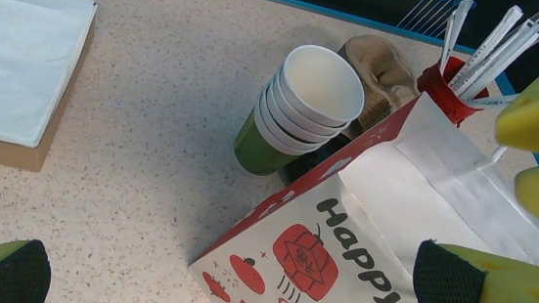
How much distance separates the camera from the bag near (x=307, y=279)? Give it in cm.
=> 24.3
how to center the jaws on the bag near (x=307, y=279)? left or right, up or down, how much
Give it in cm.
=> 4.9 right; 12.7 down
